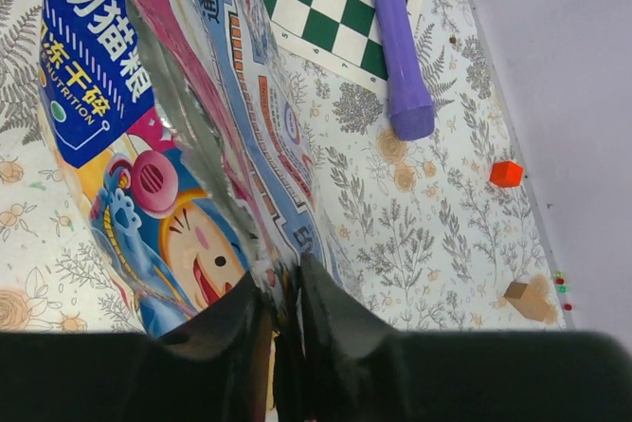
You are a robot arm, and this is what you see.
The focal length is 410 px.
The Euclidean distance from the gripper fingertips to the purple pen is 13 in.
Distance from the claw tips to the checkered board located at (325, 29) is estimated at 14 in.
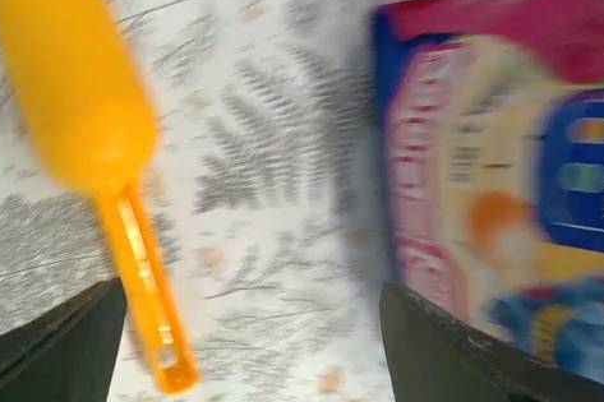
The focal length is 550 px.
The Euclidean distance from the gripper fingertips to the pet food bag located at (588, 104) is 7 in.
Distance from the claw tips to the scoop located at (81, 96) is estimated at 5 in.
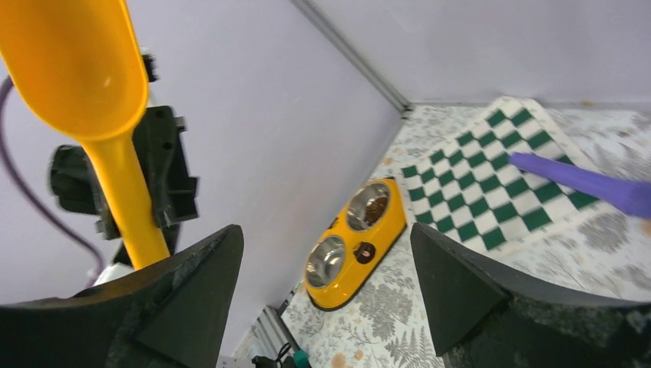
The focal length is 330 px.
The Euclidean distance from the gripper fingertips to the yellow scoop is 6 in.
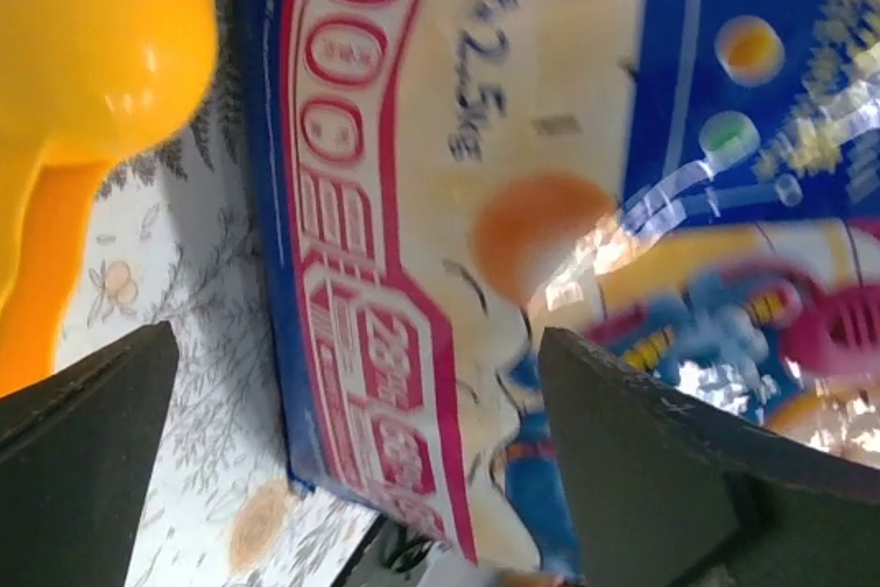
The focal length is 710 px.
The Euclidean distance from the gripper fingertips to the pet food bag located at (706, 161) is 4 in.
